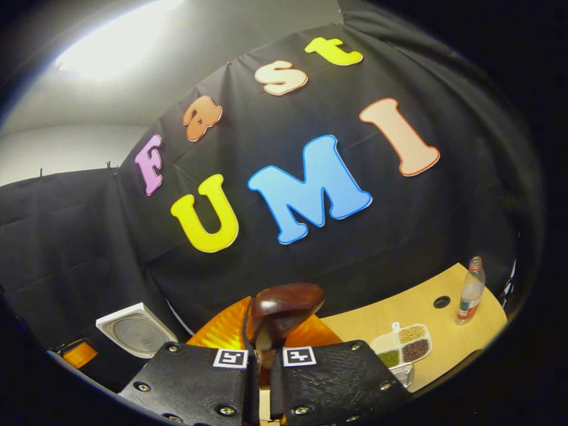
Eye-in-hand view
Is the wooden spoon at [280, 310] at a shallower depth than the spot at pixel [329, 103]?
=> yes
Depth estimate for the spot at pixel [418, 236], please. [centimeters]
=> 52.1
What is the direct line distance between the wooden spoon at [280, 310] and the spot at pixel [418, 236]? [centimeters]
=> 64.3
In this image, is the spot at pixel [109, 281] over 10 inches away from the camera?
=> yes
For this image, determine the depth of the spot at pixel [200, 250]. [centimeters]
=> 76.2
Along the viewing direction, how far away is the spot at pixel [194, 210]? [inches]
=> 29.7
